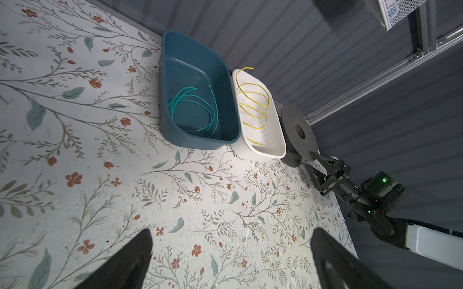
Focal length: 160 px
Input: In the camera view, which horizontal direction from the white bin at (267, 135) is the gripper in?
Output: left
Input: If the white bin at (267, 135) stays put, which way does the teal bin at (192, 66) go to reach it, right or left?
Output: right
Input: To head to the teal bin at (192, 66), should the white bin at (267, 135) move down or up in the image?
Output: up
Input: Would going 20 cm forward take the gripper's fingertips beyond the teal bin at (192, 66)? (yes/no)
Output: no
